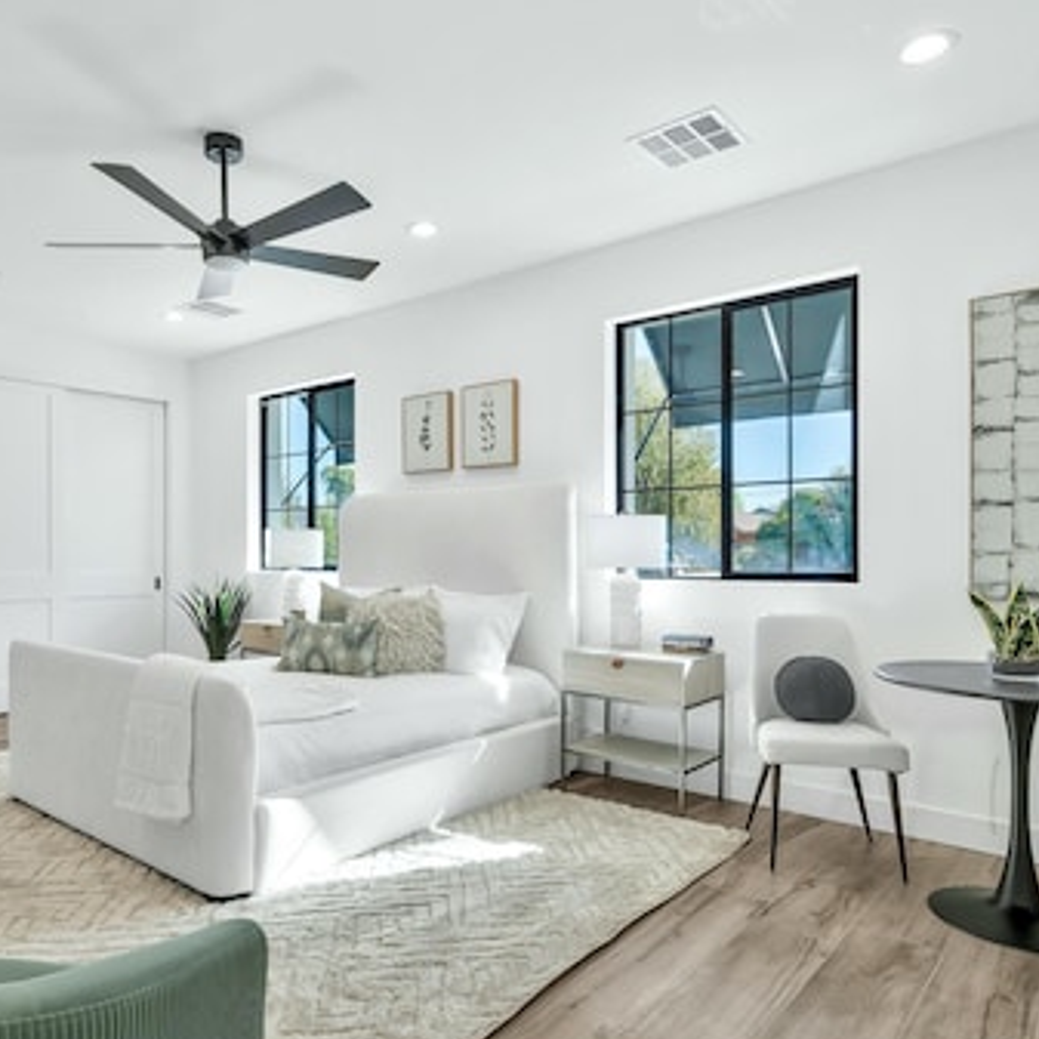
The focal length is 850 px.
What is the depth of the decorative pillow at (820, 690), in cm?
327.3
